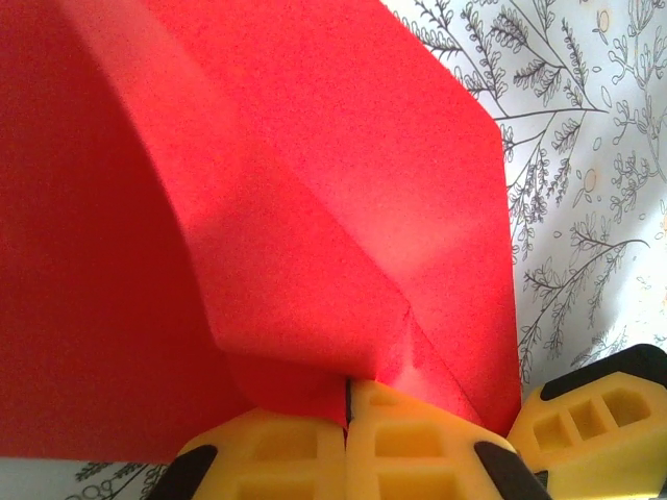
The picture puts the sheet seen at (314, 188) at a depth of 85 mm.
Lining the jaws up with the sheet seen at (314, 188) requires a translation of 7 mm to the left and 47 mm up.
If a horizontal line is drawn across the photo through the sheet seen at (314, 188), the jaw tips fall below it.
